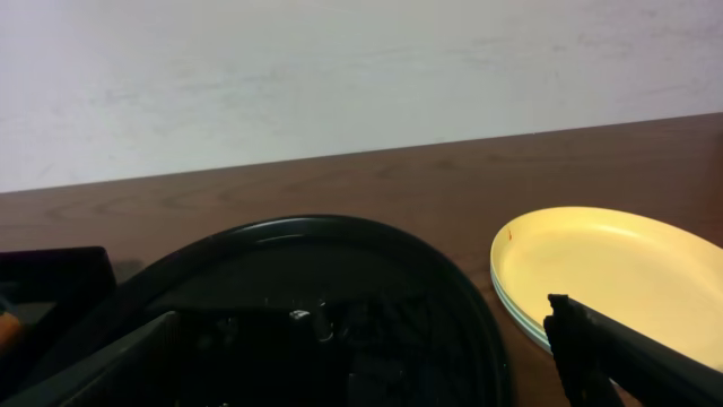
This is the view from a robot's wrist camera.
In the photo, the yellow plate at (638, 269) is found to the right of the gripper.
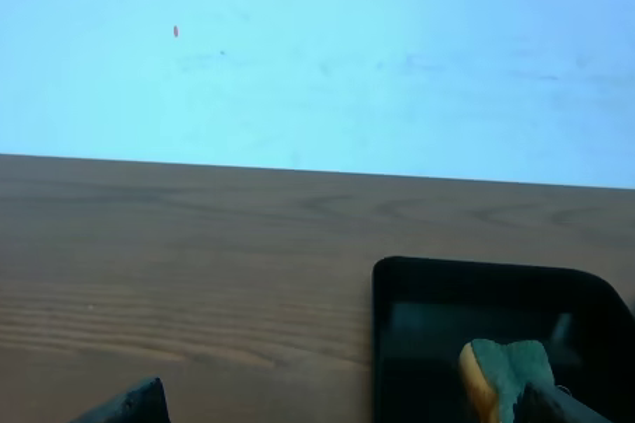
In the photo, the small rectangular black tray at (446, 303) is found to the right of the gripper.
